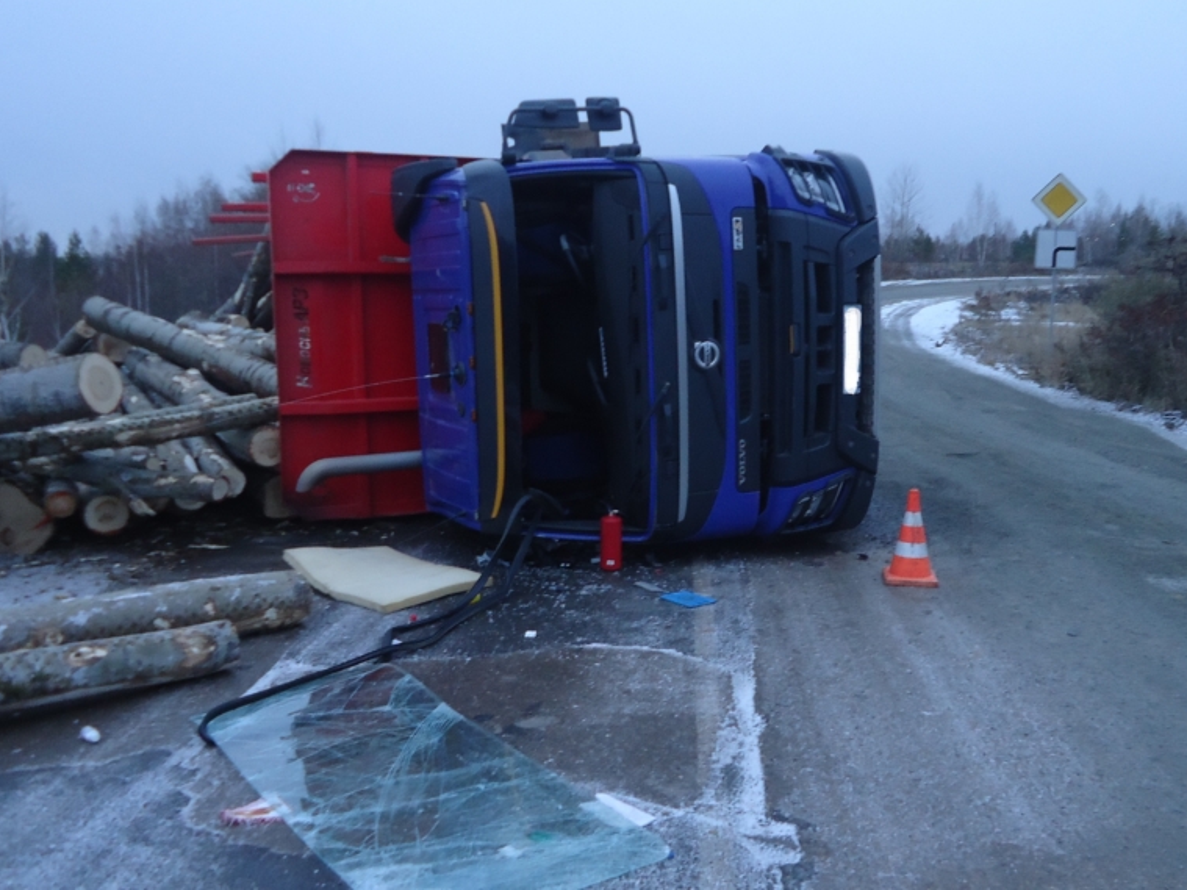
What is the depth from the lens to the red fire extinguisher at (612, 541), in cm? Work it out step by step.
Opposite edges: (611, 510), (611, 572)
Real size across the view ≈ 37.8 cm
Size in pixels = 572 − 510 = 62 px
Focal length ≈ 1130 px
Depth = focal length × real size / size in pixels = 1130 × 37.8 / 62 = 688.9 cm
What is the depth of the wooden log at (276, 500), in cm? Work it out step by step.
Opposite edges: (271, 474), (288, 519)
Real size across the view ≈ 35.1 cm
Size in pixels = √((288 − 271)² + (519 − 474)²) = 48 px
Depth = focal length × real size / size in pixels = 1130 × 35.1 / 48 = 826.3 cm
